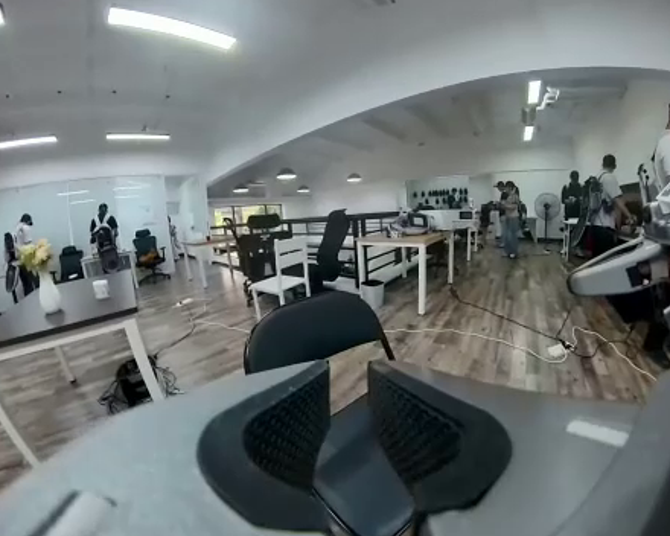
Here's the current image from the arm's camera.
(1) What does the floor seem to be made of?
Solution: Wood or wood-look planks.
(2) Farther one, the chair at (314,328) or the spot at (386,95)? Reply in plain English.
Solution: Seen from the camera, of the chair at (314,328) and the spot at (386,95) the further one is the spot at (386,95).
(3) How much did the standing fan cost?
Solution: Can't tell from a photo.
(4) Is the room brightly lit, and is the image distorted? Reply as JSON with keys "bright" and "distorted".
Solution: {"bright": true, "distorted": true}
